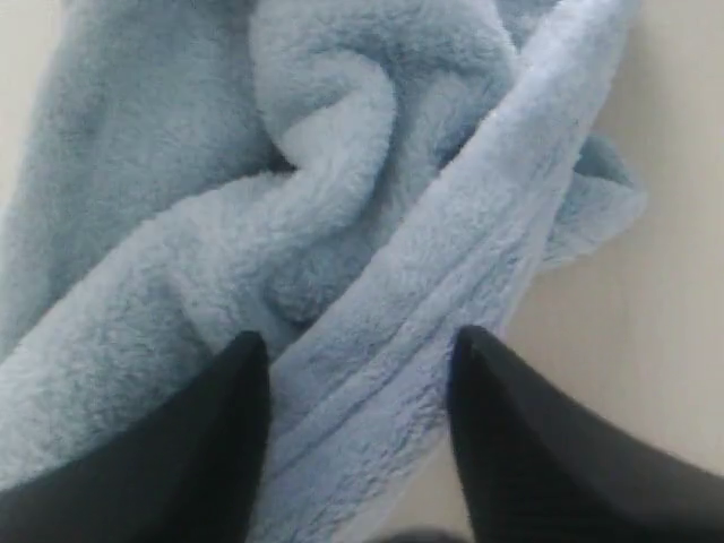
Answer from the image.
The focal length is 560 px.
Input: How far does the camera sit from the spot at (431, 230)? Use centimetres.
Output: The spot at (431, 230) sits 12.2 centimetres from the camera.
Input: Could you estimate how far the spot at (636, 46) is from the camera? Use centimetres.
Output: Along the camera's viewing axis, the spot at (636, 46) is 17.3 centimetres out.
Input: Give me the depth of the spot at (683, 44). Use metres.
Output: From where the picture was taken, the spot at (683, 44) is about 0.170 metres away.
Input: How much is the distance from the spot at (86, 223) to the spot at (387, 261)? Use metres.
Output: Measured in 3D, the distance from the spot at (86, 223) to the spot at (387, 261) is 0.081 metres.
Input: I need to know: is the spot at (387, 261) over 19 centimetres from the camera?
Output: No
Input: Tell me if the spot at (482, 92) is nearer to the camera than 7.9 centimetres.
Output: No
